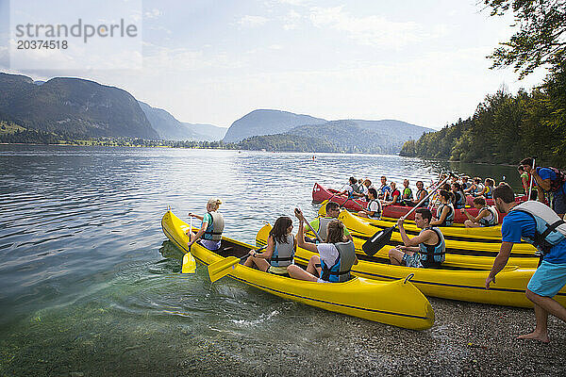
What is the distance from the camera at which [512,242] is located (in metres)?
4.03

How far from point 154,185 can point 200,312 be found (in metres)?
20.9

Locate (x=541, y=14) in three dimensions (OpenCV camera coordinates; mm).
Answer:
(11534, -7781, 16000)

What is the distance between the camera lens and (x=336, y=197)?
54.0 ft

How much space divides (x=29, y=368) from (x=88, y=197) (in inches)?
608

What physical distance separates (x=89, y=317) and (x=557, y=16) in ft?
66.3

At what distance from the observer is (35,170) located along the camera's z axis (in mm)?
31594

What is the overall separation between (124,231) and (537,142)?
107 ft

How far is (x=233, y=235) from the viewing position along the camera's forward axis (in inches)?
475

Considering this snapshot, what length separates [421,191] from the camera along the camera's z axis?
13891 mm

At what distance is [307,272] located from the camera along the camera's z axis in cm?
604

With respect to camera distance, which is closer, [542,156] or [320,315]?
[320,315]

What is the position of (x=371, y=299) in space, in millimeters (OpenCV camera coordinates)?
(1272, 1598, 5160)

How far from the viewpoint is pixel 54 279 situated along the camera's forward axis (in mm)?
7637

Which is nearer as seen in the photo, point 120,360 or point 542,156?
point 120,360

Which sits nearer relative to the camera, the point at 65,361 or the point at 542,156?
the point at 65,361

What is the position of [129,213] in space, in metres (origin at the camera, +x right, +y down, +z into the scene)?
(-6.32, 1.03, 14.76)

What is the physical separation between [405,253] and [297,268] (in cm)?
221

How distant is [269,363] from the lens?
14.6 ft

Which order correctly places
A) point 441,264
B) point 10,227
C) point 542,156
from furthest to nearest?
point 542,156 → point 10,227 → point 441,264

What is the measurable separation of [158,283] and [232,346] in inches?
126

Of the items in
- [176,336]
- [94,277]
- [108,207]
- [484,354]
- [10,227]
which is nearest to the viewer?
[484,354]

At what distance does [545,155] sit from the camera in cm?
3167
